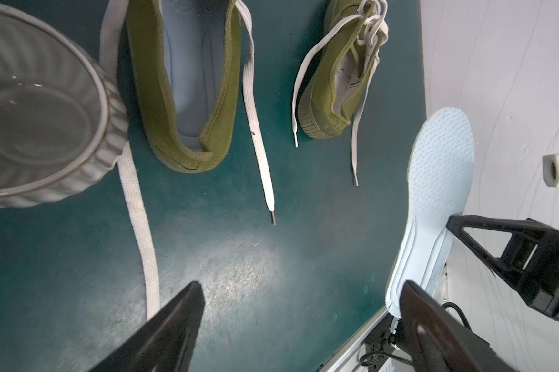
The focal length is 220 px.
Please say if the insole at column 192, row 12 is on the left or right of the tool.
Left.
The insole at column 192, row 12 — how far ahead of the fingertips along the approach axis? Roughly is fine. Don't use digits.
Twenty centimetres.
